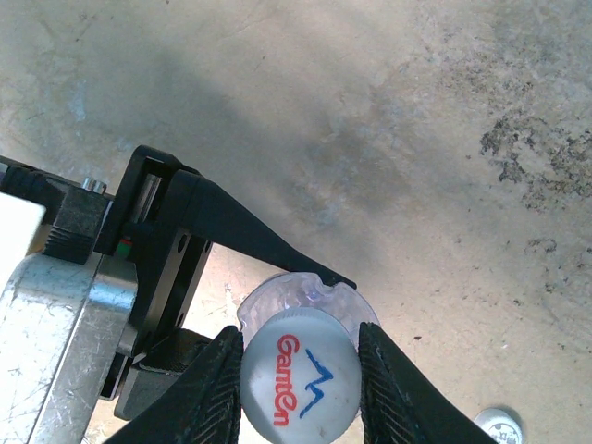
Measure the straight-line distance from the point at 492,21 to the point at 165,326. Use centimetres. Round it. About 32 cm apart.
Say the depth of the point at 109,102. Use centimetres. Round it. Around 30 cm.
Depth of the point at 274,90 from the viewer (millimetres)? Its depth is about 290 mm.
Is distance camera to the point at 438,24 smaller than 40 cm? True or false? True
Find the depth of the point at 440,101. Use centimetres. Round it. The camera is 28 cm from the point at 440,101.
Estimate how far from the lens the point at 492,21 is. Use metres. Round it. The camera is 0.28 m from the point at 492,21.
